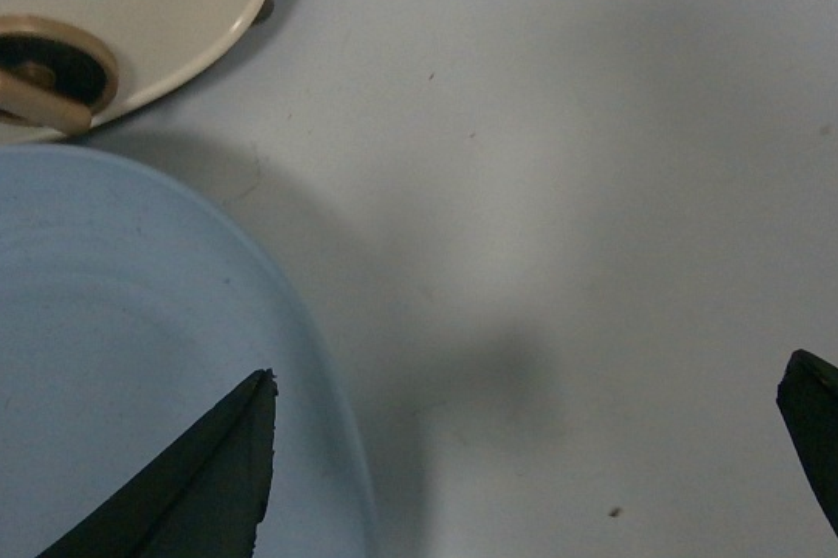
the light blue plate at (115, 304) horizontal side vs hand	Left.
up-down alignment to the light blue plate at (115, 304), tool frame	Down by 41 millimeters.
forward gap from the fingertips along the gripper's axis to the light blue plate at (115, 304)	74 millimeters.
